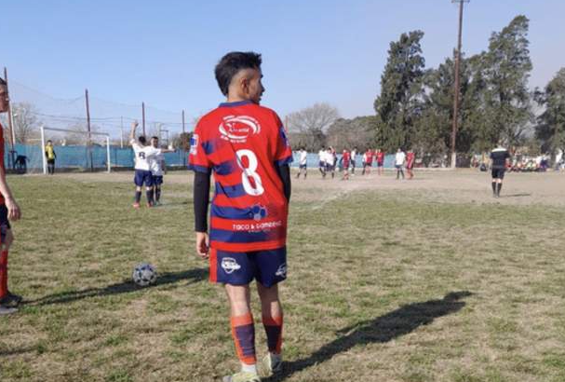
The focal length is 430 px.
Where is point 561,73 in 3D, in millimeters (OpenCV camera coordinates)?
(38056, -16114, 60540)

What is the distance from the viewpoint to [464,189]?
65.4 feet

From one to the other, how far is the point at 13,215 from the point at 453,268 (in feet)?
17.4

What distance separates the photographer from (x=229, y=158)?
271 centimetres

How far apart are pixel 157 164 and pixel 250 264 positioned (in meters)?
9.85

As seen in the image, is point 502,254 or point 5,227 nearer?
point 5,227

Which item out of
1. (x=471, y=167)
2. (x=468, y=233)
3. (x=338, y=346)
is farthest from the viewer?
(x=471, y=167)

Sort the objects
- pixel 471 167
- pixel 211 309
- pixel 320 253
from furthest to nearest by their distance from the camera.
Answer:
pixel 471 167, pixel 320 253, pixel 211 309

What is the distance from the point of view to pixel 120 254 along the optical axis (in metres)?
6.48

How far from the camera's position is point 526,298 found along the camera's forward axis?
189 inches

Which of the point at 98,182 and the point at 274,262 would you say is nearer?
the point at 274,262

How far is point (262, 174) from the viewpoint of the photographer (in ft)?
9.05

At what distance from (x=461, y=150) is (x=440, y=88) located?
8.20 meters

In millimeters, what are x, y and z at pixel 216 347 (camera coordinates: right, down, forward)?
(-527, 1235, 3467)

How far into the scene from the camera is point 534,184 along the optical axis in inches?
930

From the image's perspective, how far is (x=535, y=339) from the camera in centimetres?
373

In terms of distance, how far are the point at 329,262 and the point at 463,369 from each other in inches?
125

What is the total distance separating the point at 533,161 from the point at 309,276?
46789mm

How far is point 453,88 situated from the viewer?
178 ft

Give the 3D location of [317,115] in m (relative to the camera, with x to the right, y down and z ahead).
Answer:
(6.02, -12.86, 74.34)

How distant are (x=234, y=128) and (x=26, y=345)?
2460mm

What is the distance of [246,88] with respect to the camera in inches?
111
